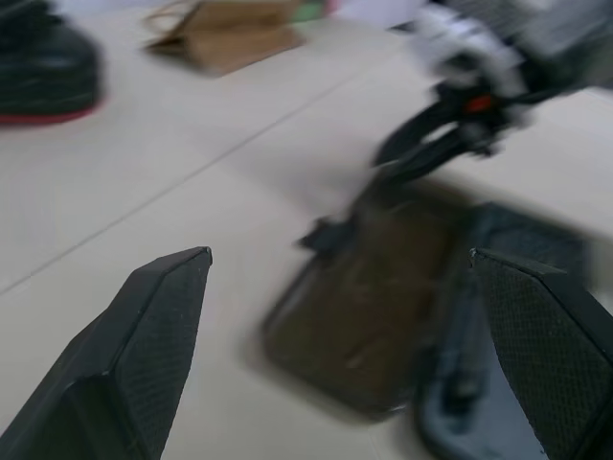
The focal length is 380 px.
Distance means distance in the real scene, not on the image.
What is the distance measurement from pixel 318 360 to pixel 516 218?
7.61 inches

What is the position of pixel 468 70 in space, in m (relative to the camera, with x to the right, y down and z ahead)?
(0.100, -0.100, 0.232)

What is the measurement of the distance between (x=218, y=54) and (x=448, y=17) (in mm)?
295

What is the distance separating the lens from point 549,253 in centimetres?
25.9

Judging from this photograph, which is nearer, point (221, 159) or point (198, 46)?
point (221, 159)

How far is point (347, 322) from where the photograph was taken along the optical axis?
0.204 meters

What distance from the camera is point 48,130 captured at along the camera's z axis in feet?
1.061

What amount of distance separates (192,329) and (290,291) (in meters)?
0.129

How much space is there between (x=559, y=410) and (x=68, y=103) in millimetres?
386

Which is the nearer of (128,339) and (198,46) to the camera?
(128,339)

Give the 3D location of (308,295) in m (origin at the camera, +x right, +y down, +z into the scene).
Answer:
(0.001, 0.036, 0.211)

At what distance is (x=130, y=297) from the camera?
69 millimetres

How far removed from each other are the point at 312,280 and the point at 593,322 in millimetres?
162

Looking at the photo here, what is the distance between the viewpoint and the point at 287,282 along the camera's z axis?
8.84 inches

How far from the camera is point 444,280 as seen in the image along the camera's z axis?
9.19 inches

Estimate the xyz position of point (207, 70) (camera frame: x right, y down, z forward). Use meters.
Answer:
(-0.116, -0.189, 0.440)

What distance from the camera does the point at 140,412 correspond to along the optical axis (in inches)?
2.42

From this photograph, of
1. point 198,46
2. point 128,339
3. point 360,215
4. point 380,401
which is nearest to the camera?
point 128,339

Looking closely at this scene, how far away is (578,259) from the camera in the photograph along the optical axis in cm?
26.4

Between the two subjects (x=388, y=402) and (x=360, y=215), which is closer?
(x=388, y=402)

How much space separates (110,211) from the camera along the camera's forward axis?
25.5cm

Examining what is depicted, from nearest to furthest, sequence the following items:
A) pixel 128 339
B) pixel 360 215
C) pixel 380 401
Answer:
pixel 128 339 < pixel 380 401 < pixel 360 215

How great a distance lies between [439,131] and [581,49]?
107 millimetres
